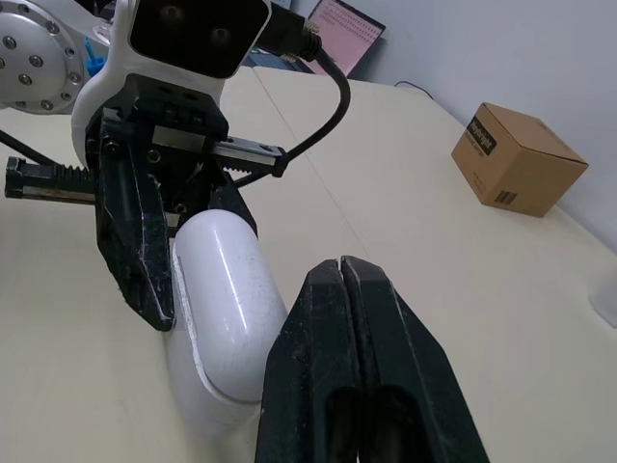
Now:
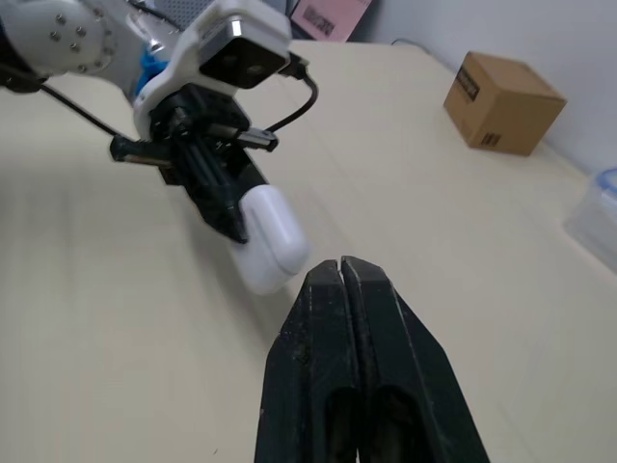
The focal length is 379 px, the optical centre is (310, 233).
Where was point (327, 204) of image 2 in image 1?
hidden
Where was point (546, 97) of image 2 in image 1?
[568, 159]
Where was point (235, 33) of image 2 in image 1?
moved
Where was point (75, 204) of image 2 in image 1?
[19, 258]
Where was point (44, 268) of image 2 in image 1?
out of view
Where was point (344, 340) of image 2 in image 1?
on the gripper
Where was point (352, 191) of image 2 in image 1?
[361, 253]
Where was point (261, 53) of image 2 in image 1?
moved
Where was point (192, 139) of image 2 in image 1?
moved
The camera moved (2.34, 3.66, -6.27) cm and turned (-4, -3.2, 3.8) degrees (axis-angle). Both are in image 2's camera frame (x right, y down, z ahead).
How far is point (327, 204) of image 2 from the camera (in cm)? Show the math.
Match in image 1: hidden, so can't triangulate
Depth by eye: about 40.0 cm
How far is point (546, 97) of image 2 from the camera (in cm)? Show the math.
Match in image 1: (568, 159)
Lens distortion: small
With the camera's turn undone = (568, 159) rotated by (4, 3.2, -3.8) degrees = (599, 109)
Parallax in x = 599 - 546 = 53 px
Pixels from centre = 599 - 310 = 289 px
Depth = (focal length * move right - pixels from centre * move ahead) / parallax = (379 * 2.34 - 289 * (-6.27)) / 53 = (886.86 - (-1812.03)) / 53 = 2698.89 / 53 = 50.9 cm
